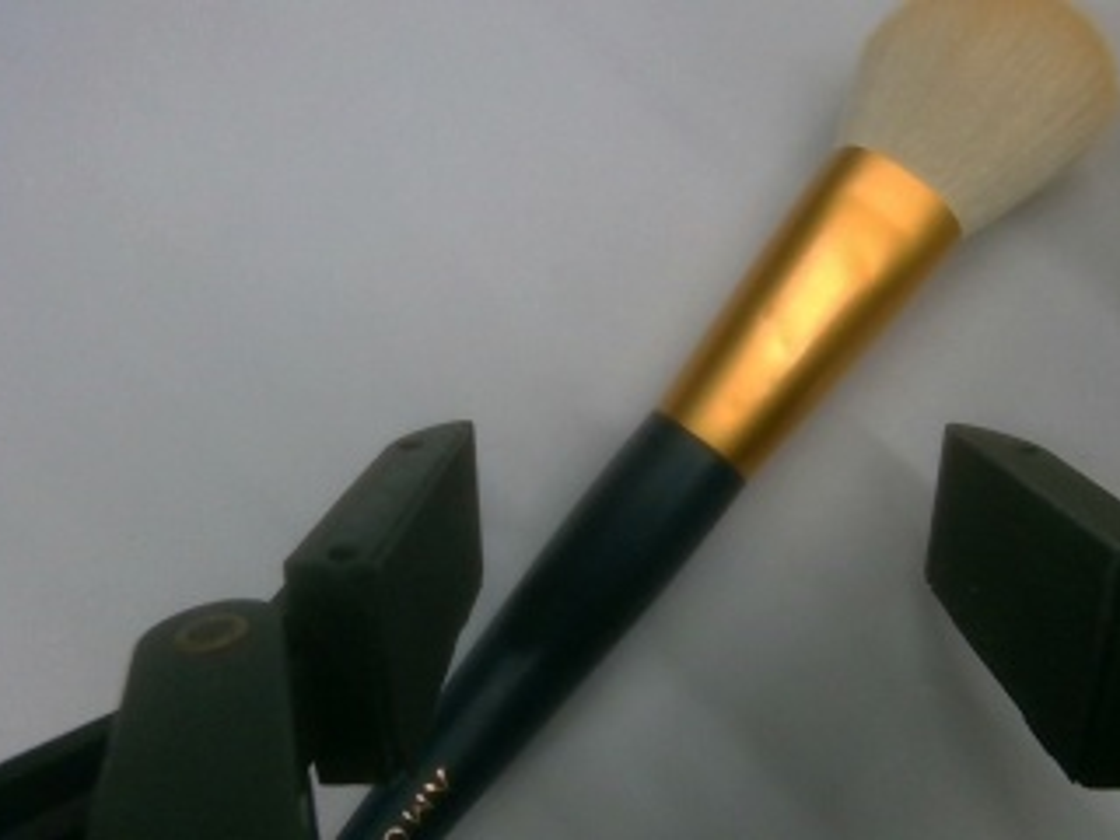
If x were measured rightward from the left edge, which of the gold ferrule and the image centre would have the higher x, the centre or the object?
the object

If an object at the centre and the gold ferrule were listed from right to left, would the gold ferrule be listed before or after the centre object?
before

